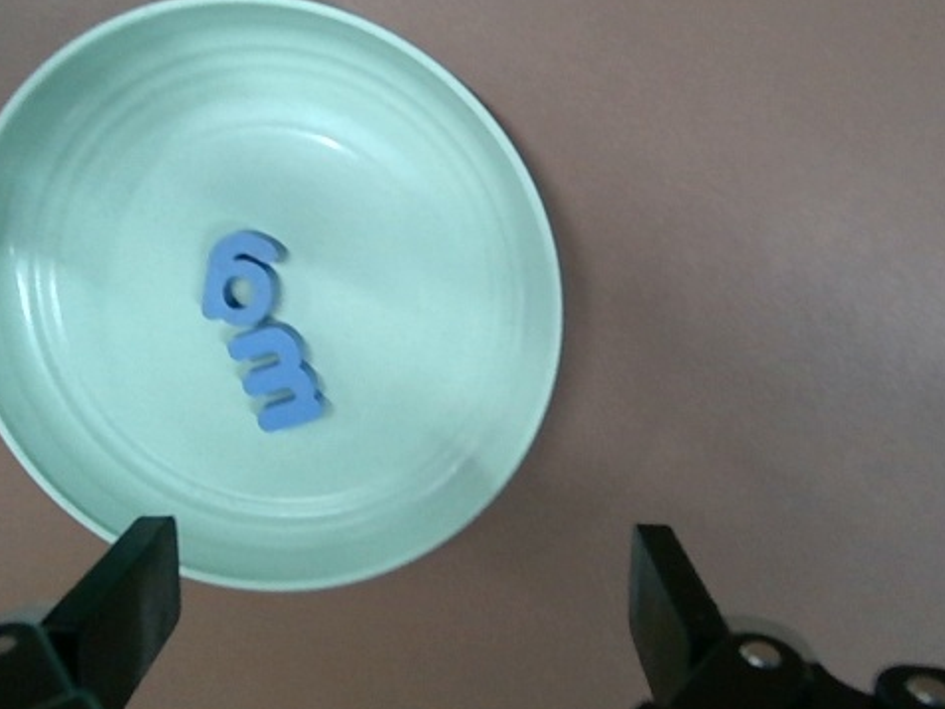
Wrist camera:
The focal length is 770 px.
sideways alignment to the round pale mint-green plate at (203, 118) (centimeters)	left 7.4
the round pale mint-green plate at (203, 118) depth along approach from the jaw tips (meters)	0.102
